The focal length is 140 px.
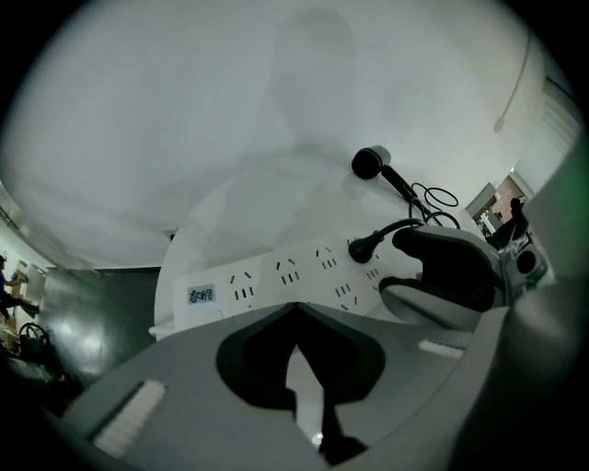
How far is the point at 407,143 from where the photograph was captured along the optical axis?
0.353m

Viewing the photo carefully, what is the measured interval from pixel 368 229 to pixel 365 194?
0.094 metres

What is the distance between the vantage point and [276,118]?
0.922 feet

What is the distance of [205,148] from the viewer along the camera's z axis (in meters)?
0.299

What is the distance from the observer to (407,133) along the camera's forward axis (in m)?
0.326

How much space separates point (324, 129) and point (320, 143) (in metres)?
0.039

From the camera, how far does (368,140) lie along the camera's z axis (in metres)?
0.348

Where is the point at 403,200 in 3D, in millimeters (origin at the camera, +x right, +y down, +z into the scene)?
(266, -85, 281)

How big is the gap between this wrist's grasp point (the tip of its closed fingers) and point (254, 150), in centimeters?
38.2

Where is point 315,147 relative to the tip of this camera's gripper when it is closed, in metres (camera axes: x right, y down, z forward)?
(0.053, -0.302, 0.245)

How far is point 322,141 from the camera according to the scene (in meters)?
0.343

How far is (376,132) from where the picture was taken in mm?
327

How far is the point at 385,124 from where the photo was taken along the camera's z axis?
1.008 ft

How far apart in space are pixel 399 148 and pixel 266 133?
1.461ft

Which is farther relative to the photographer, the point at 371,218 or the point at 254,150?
the point at 254,150

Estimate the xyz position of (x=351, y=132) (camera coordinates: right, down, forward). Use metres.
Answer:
(0.164, -0.294, 0.329)

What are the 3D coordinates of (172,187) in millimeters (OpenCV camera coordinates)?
(-396, -156, 355)

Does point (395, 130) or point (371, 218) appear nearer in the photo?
point (371, 218)

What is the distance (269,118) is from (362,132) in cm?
26.6

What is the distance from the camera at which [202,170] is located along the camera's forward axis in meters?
0.345

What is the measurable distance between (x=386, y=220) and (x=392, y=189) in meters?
0.123

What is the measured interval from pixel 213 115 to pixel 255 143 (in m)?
0.129

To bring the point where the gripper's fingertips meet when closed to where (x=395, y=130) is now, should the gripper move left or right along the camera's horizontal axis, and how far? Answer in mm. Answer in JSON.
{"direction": "right", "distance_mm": 314}
